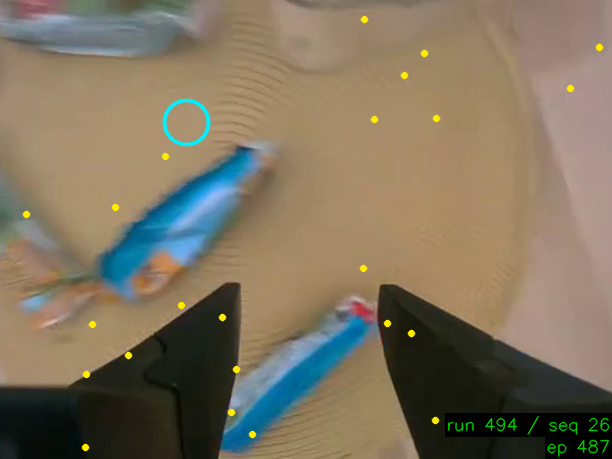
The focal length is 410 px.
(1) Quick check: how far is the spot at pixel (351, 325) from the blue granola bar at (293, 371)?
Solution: ~39 millimetres
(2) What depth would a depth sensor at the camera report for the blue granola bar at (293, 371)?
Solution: Looks like 221 millimetres.
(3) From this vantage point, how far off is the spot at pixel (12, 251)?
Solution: Roughly 224 millimetres from the viewpoint.
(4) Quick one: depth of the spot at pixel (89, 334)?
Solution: 242 millimetres or so.
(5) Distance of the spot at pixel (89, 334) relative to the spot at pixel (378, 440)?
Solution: Just about 188 millimetres.
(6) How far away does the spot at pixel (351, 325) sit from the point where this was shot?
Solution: 220 millimetres from the camera.
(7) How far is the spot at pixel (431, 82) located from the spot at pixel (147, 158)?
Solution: Just about 172 millimetres.
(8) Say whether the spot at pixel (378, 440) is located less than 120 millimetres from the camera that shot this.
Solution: No.
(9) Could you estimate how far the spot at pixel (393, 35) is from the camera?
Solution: Estimated at 241 millimetres.
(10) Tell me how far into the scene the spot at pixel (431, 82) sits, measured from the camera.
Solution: Estimated at 244 millimetres.
